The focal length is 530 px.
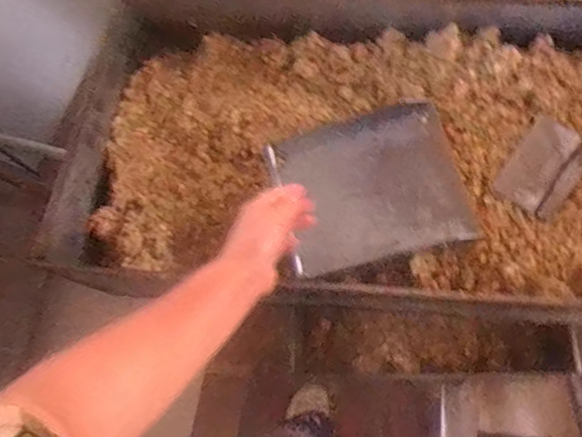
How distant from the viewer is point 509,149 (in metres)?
0.763

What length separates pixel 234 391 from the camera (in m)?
1.470

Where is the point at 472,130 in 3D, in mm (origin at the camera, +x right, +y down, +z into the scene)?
(275, -133, 772)

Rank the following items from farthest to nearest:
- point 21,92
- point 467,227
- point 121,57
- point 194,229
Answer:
point 21,92 → point 121,57 → point 194,229 → point 467,227

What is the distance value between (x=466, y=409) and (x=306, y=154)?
0.982 metres

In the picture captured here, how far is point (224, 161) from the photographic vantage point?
847mm

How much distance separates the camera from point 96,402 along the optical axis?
455 mm

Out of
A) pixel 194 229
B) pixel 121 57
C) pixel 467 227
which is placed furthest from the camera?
pixel 121 57

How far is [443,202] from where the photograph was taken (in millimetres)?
750

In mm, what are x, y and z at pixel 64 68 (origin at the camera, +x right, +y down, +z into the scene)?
(-527, -356, 1321)

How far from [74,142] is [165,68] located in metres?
0.211

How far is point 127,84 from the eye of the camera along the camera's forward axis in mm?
888

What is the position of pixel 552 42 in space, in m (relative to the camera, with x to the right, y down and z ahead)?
(0.411, -0.277, 0.779)

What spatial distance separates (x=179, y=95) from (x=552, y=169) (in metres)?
0.597

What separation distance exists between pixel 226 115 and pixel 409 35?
0.318 metres

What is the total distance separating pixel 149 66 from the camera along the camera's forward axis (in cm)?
91.6

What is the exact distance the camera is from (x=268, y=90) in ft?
2.870

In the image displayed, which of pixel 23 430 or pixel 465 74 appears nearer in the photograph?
pixel 23 430

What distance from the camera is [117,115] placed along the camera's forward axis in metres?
0.859

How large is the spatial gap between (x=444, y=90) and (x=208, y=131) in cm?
37.4

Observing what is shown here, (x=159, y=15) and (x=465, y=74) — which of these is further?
(x=159, y=15)

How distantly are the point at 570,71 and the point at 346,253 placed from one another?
445mm

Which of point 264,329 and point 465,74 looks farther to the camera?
point 264,329
